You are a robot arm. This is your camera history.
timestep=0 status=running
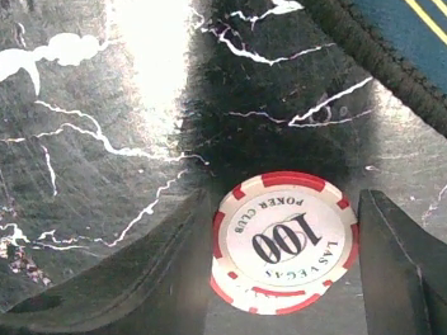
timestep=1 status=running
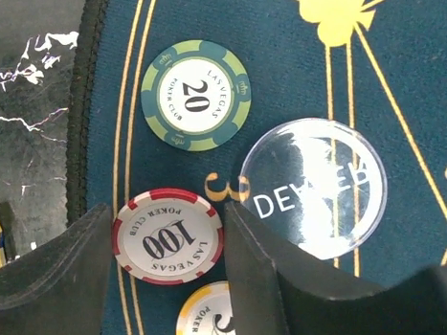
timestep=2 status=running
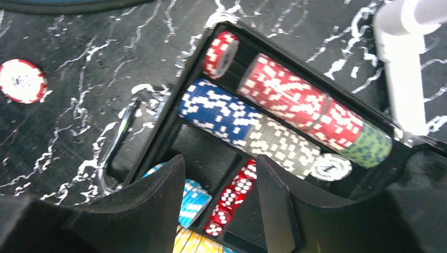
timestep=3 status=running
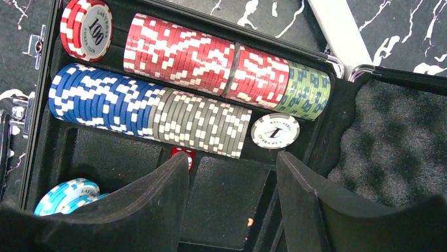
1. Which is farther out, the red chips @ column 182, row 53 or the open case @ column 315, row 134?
The open case is further.
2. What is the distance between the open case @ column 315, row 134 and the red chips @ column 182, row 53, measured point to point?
~11.7 cm
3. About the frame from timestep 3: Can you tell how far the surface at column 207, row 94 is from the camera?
21.0 cm.
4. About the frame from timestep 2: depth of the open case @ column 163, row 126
It's roughly 20.5 cm from the lens.
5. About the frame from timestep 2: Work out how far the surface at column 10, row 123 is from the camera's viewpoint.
Maybe 23.2 cm.
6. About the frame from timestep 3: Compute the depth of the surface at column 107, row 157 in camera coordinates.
Around 23.2 cm.
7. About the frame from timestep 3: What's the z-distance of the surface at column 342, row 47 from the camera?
I'd estimate 22.0 cm.
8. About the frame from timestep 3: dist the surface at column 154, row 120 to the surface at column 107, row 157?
Approximately 7.0 cm.
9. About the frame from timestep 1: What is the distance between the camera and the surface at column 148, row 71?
The depth is 15.0 cm.
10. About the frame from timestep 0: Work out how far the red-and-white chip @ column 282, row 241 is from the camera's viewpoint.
14.8 cm, roughly.
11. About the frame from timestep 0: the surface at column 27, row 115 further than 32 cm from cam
nope
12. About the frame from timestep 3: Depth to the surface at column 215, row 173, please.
24.9 cm or so.
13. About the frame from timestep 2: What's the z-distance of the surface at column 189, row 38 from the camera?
I'd estimate 21.8 cm.
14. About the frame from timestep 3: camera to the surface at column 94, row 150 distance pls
The depth is 22.9 cm.
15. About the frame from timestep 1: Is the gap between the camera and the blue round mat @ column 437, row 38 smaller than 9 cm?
nope
